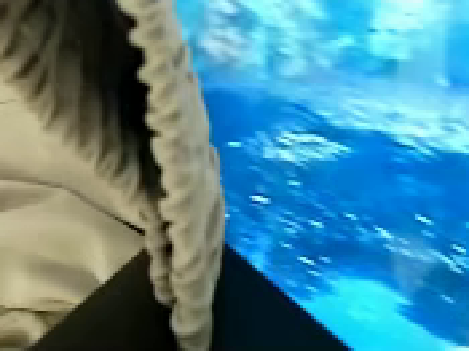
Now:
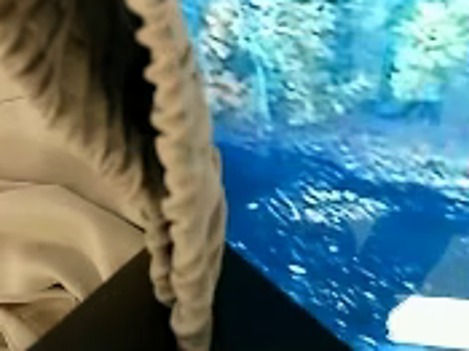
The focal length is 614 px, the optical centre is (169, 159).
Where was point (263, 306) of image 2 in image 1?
on the gripper
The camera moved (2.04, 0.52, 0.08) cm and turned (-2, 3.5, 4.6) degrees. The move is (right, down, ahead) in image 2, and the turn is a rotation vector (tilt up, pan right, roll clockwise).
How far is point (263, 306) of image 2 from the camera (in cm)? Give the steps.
In image 1: it moves with the camera, so can't triangulate
Depth by eye ≈ 14.9 cm
